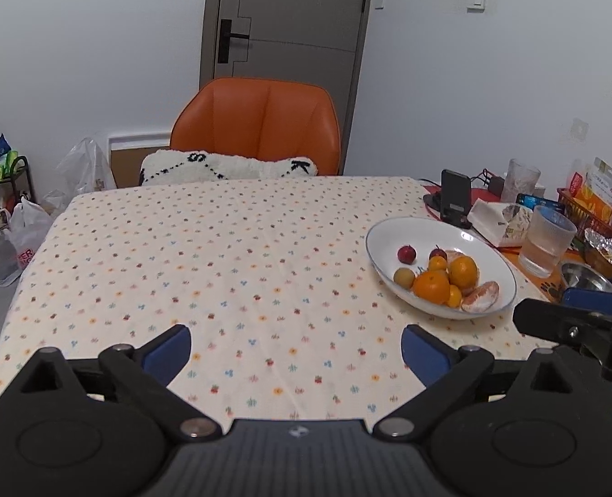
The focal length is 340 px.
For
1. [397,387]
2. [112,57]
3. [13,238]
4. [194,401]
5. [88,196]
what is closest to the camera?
[194,401]

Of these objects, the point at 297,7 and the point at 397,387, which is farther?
the point at 297,7

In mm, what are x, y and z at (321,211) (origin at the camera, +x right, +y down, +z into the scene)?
(25, -60, 546)

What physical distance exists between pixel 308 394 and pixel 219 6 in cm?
172.3

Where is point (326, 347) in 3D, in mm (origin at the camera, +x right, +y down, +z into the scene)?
(20, 93, 310)

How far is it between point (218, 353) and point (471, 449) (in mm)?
266

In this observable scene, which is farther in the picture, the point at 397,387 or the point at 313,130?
the point at 313,130

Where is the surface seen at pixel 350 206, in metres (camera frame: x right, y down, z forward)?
(0.075, -0.071, 0.567)

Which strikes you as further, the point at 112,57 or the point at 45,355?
the point at 112,57

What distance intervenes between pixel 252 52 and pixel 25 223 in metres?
1.359

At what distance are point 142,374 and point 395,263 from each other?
387 millimetres

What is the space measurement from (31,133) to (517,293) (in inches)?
80.53

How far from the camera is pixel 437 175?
4.240ft

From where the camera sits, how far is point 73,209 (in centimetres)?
45.8

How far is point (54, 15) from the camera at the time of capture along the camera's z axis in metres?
0.989

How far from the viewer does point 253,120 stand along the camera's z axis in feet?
2.941

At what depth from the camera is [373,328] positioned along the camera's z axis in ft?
1.106

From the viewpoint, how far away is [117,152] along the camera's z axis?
1.463 metres

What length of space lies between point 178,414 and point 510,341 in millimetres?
386

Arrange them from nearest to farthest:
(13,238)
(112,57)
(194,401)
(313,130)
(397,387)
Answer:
1. (194,401)
2. (397,387)
3. (313,130)
4. (13,238)
5. (112,57)

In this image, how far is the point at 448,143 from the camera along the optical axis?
121.1 cm

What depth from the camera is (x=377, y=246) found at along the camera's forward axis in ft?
1.378

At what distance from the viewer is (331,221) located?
51.1cm
